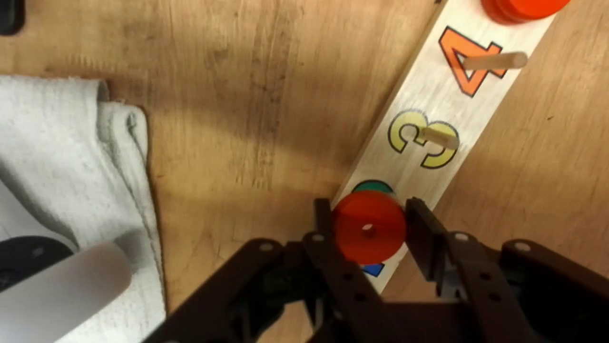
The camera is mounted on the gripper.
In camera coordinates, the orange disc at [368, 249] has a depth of 7 inches.
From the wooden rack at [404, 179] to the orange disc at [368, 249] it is 2 inches.
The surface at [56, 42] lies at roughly 7 inches from the camera.
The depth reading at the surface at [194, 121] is 8 inches.
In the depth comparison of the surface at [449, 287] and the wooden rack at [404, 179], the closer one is the surface at [449, 287].
